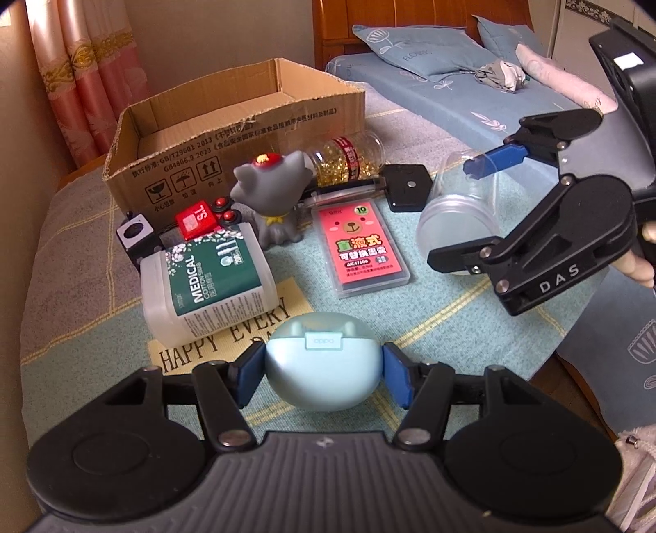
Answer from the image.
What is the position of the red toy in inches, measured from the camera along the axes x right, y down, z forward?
(-4.1, -1.9, 9.1)
